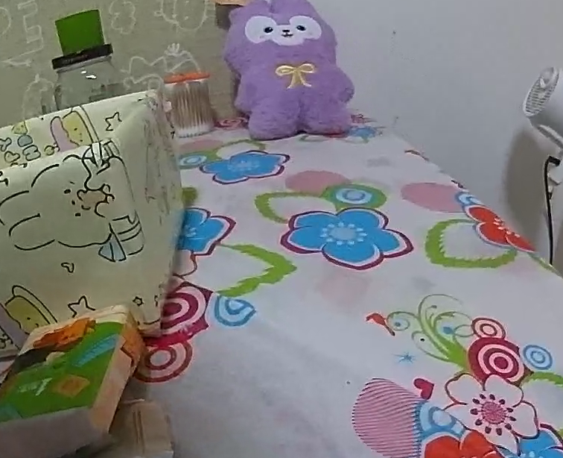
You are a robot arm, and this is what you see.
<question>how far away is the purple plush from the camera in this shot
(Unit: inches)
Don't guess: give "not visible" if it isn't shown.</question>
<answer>19.8 inches</answer>
